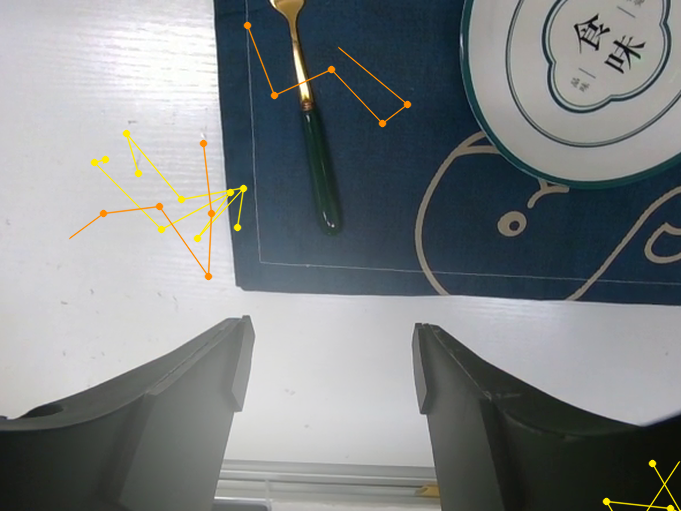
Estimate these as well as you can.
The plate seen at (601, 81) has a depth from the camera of 10.7 inches.
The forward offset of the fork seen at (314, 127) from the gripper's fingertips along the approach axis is 6.8 inches.
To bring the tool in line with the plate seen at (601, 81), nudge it right.
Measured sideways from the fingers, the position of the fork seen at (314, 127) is 0.7 inches left.
